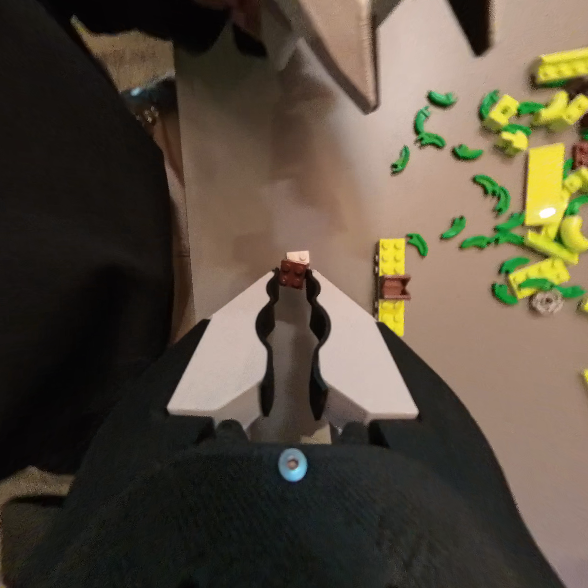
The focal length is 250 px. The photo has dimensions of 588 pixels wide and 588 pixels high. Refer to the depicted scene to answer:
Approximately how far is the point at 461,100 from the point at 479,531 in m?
0.225

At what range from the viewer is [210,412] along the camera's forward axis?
2.48 inches

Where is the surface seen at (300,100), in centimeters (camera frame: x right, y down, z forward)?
(0.5, -13.9, 17.7)

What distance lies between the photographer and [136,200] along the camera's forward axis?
0.169m

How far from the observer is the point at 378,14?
11.5cm

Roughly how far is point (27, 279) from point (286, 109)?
0.614 feet

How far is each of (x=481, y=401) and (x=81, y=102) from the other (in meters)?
0.319

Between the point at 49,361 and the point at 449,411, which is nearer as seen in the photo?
the point at 449,411

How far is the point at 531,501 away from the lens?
164 mm

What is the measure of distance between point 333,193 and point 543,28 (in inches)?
6.54

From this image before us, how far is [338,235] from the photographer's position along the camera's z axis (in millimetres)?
176

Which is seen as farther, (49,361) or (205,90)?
(205,90)

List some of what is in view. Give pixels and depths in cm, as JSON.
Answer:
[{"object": "brown brick", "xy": [292, 274], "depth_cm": 14.8}]

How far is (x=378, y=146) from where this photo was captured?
0.564 feet

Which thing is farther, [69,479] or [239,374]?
[69,479]

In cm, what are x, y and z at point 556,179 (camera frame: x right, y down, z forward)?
(16.2, -7.1, 15.3)

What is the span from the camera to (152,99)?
0.709ft

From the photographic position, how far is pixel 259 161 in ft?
0.595
